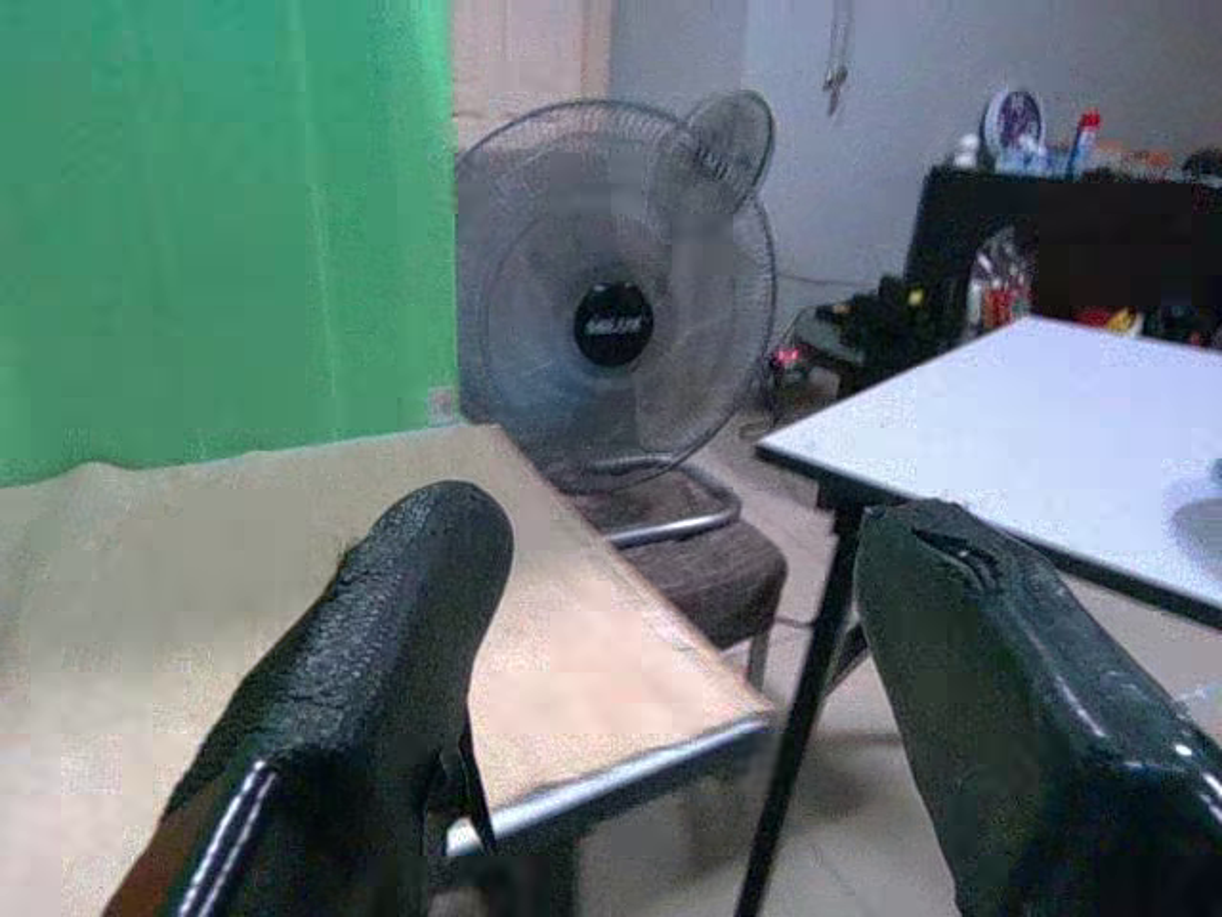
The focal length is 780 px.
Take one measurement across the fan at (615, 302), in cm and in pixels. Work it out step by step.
Physical size ≈ 43.4 cm
Opposite edges: (612, 101), (619, 485)
Size in the image = √((619 - 612)² + (485 - 101)²) = 384 px
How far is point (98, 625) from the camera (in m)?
0.324
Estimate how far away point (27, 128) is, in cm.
37.5
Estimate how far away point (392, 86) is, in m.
0.443
